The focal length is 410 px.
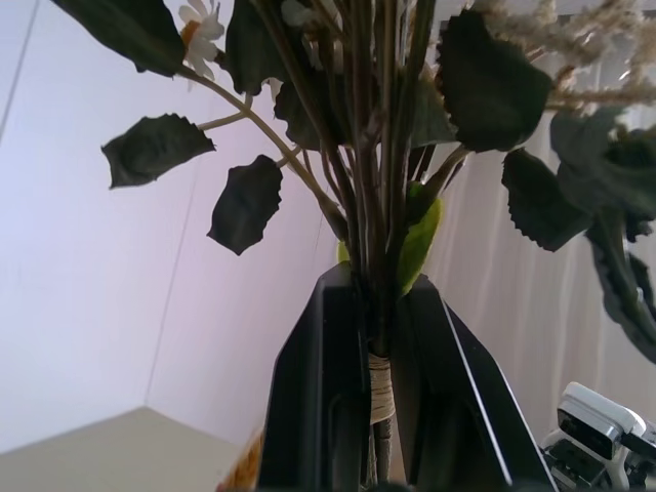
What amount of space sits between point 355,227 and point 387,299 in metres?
0.016

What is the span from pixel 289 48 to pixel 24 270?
2.392ft

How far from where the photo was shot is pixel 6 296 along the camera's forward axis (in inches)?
24.08

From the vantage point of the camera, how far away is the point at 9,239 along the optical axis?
0.601 metres

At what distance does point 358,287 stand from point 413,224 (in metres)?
0.017

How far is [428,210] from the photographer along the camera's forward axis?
0.259 ft

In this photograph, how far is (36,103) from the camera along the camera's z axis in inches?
23.30

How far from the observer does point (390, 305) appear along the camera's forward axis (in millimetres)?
82

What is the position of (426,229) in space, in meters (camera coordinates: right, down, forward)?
(0.019, -0.004, 0.080)

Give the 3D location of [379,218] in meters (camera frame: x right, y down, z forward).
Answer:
(0.010, -0.006, 0.079)

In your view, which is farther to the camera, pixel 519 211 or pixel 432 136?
pixel 519 211

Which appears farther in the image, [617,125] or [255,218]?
[255,218]

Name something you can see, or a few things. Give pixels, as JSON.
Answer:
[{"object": "fuller bouquet", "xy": [358, 155]}]

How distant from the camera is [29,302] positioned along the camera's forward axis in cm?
64.4

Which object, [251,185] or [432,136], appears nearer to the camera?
[432,136]

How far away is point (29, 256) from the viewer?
0.633m

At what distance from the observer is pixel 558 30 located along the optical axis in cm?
7.1

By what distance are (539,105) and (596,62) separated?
16mm
